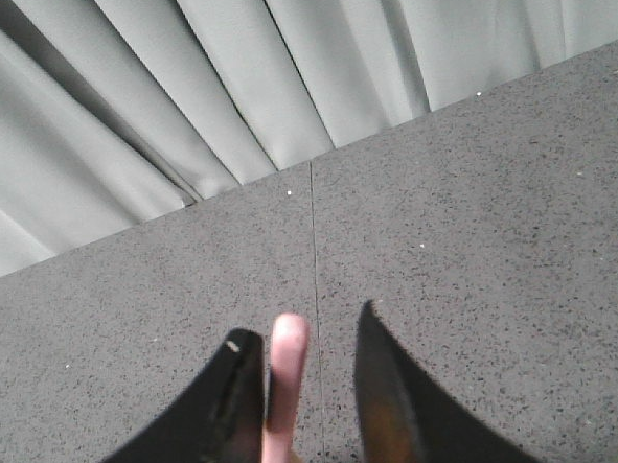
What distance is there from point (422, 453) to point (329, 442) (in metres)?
0.272

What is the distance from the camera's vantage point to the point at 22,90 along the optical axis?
536 millimetres

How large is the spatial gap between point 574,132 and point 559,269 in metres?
0.151

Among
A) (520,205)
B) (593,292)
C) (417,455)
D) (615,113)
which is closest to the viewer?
(417,455)

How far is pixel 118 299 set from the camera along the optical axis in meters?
0.529

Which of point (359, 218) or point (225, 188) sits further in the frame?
point (225, 188)

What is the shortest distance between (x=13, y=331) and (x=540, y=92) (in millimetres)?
600

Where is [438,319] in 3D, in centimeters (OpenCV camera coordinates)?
(8.8, 6.0, 35.5)

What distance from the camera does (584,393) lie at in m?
0.283

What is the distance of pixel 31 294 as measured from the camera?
0.608 m

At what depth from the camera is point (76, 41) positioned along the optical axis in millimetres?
474

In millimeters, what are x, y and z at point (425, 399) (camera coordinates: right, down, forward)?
(18, 26, 81)

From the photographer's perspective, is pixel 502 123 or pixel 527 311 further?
pixel 502 123

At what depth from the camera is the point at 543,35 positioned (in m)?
0.508

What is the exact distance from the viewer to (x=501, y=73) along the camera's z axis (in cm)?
52.7

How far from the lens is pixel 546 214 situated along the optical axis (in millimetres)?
383

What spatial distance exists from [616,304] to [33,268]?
0.636 meters

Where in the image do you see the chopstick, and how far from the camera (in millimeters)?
(283, 397), 109 millimeters
